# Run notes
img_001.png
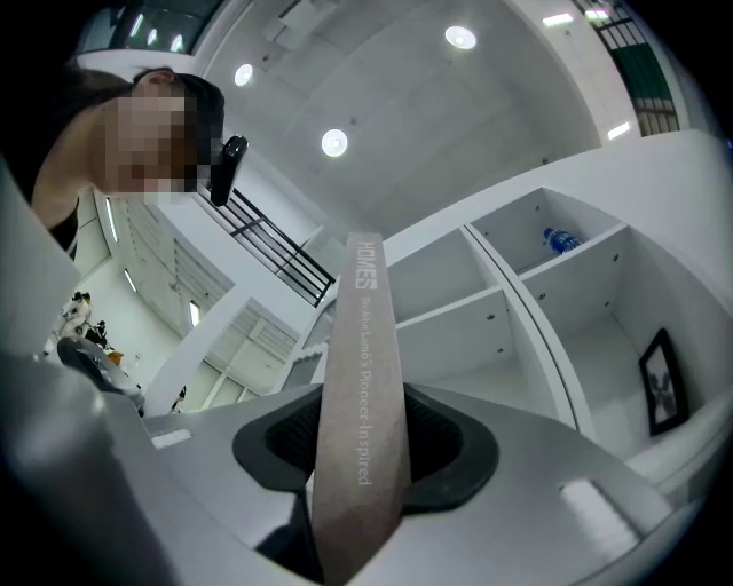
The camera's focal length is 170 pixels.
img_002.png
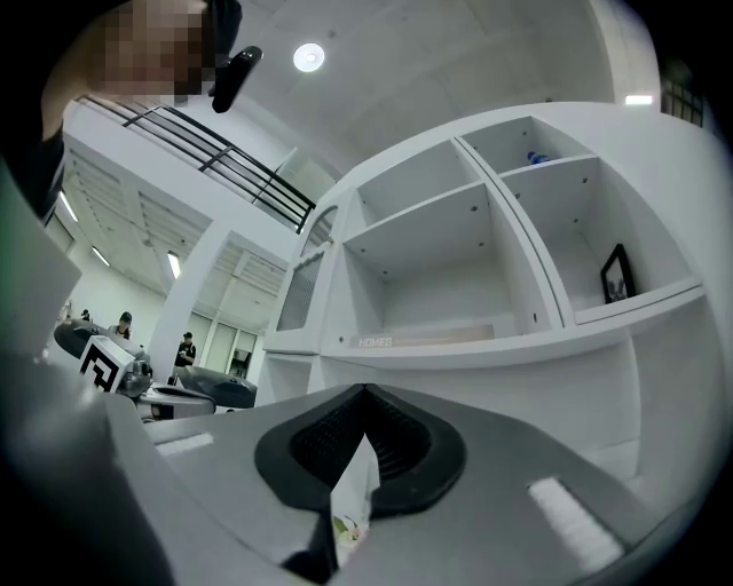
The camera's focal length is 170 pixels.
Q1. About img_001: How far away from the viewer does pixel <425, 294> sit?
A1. Pixel <425, 294> sits about 26.5 inches away.

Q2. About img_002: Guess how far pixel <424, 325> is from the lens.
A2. 19.3 inches or so.

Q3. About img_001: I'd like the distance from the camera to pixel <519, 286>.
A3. Approximately 9.1 inches.

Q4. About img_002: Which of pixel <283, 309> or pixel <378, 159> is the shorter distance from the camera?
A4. Pixel <283, 309> is closest.

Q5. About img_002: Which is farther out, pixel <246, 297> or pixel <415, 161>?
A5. Pixel <246, 297> lies farther out.

